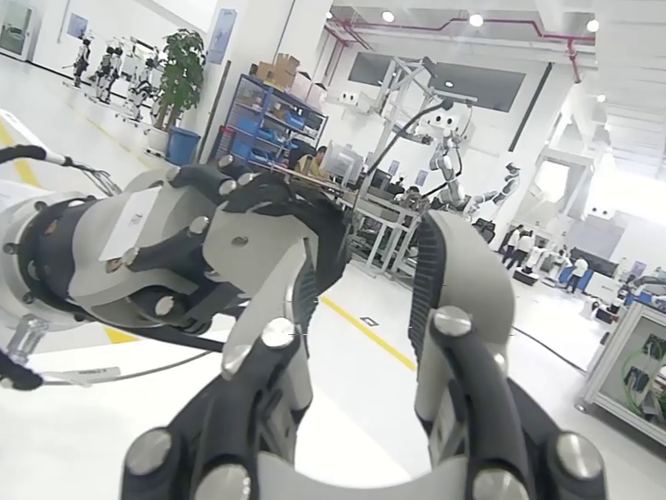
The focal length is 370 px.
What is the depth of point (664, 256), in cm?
591.6
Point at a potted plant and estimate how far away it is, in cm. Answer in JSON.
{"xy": [183, 68], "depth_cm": 492.6}
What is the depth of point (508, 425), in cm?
6.6
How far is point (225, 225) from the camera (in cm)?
12.7
